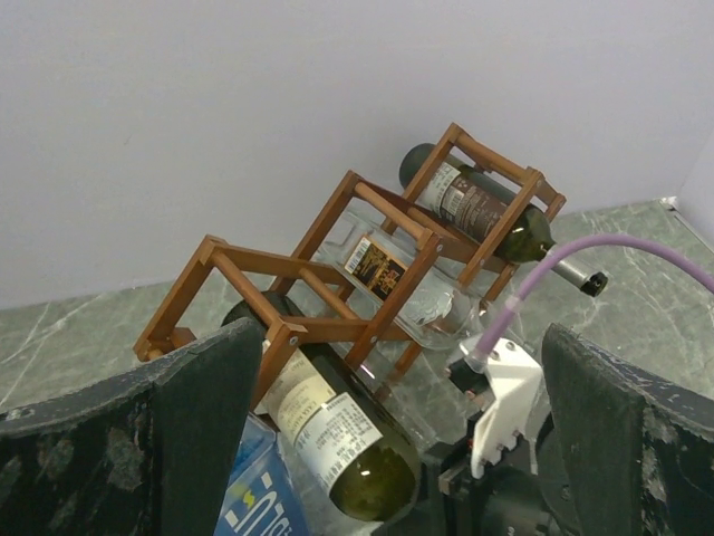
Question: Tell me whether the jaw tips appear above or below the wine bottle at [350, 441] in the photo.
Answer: above

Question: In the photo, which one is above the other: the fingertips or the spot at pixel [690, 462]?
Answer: the fingertips

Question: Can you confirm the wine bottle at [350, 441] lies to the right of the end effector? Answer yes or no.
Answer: no

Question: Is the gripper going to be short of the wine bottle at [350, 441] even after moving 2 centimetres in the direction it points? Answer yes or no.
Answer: yes

